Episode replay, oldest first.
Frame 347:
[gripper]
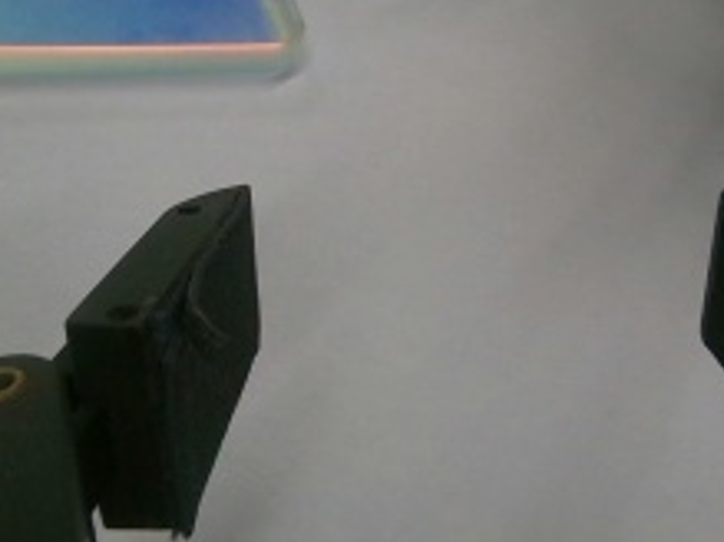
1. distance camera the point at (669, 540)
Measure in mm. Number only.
187
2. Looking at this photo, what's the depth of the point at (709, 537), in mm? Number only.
192
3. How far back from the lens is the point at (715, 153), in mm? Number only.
273
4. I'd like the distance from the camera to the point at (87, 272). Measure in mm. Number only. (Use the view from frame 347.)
167
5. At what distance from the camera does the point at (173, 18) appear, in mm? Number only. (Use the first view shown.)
208
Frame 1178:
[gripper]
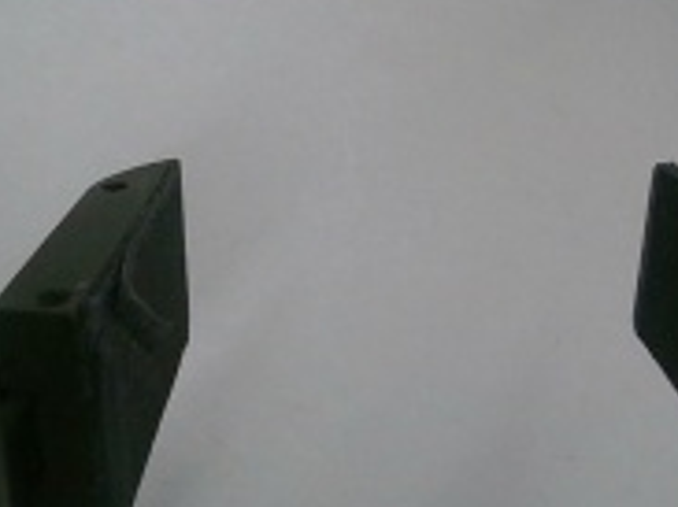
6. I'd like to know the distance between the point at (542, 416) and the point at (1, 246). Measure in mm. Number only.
133
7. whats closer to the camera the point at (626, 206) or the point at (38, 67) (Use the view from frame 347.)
point at (38, 67)
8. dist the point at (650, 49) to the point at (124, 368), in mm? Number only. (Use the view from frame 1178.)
260
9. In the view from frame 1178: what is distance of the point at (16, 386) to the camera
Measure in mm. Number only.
74
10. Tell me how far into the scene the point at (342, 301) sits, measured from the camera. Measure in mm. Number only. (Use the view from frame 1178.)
193
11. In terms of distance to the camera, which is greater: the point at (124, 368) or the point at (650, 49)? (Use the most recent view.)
point at (650, 49)
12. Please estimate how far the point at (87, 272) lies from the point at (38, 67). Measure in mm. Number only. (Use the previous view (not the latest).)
59
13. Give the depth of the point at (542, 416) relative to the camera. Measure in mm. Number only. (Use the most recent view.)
203
